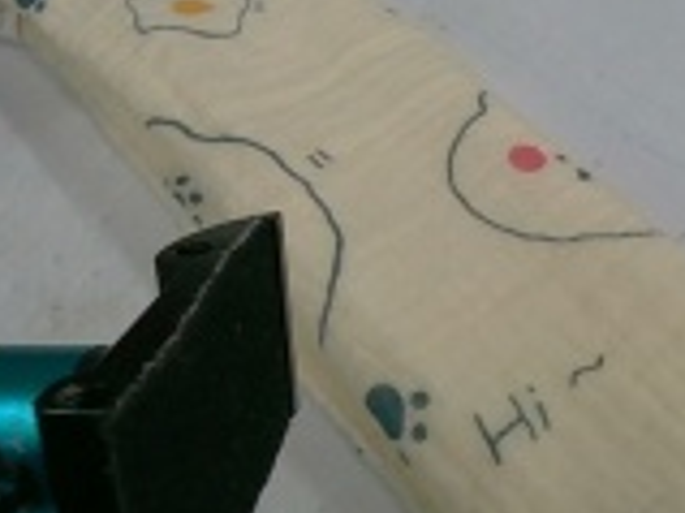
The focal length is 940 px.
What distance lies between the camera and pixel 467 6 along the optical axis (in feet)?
0.828

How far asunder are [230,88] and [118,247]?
4.9 cm

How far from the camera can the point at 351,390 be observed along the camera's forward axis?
173 millimetres

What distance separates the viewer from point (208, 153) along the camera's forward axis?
0.203 metres

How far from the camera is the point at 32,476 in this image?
7.6 centimetres

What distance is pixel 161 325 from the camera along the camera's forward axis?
0.082 metres

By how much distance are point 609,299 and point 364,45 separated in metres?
0.090

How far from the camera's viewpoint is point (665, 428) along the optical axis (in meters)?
0.153

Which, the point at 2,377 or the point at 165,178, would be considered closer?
the point at 2,377

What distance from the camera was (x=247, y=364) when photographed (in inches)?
3.68

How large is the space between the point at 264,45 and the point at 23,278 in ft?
0.256

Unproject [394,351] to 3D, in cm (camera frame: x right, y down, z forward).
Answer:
(1.0, 1.7, 16.7)

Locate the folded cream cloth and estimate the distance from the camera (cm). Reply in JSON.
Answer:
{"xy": [463, 325], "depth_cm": 16.9}

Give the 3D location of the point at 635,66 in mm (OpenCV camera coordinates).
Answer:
(73, -48, 226)

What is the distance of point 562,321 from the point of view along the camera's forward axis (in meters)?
0.167

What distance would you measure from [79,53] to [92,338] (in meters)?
0.069

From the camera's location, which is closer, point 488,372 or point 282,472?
point 488,372
